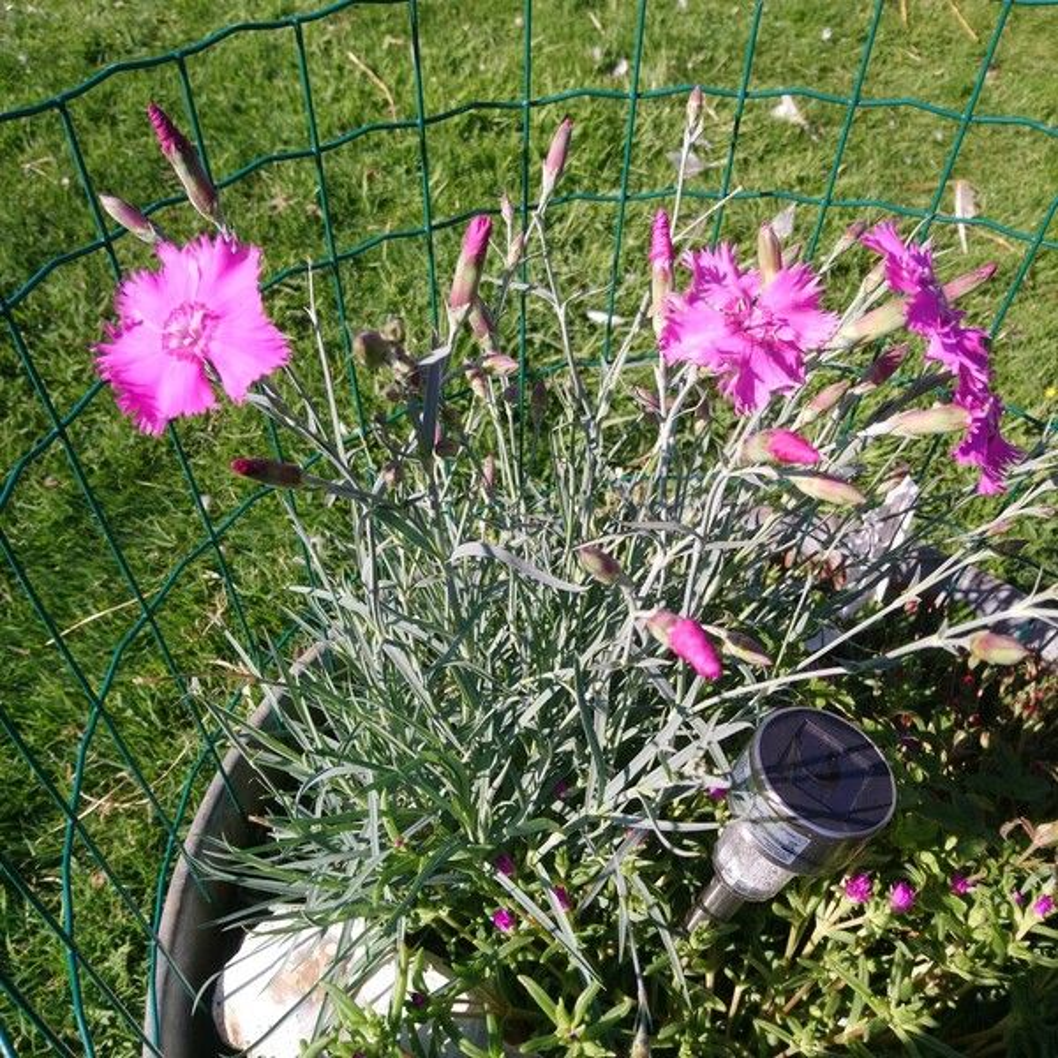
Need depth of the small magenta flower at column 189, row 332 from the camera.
32.8 centimeters
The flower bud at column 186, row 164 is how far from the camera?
35.0 centimeters
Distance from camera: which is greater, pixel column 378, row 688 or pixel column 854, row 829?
pixel column 378, row 688
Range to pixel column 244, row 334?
32.6 centimeters
